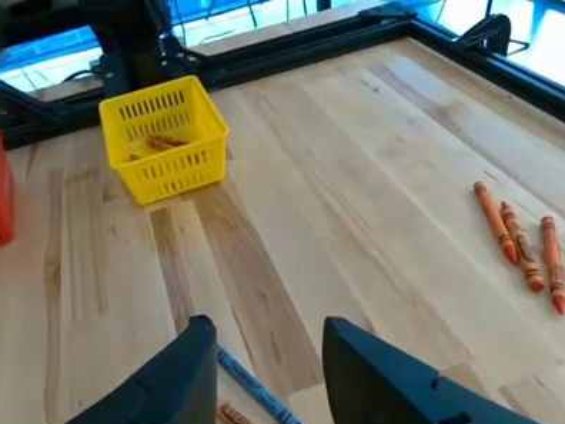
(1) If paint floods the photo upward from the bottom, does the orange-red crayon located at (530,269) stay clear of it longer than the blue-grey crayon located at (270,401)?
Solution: Yes
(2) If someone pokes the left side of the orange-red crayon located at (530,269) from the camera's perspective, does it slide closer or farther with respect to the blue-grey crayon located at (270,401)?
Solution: Farther
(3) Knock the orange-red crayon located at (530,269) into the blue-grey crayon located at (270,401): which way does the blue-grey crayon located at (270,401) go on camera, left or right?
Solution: Left
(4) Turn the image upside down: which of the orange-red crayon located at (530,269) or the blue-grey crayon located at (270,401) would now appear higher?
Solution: The blue-grey crayon
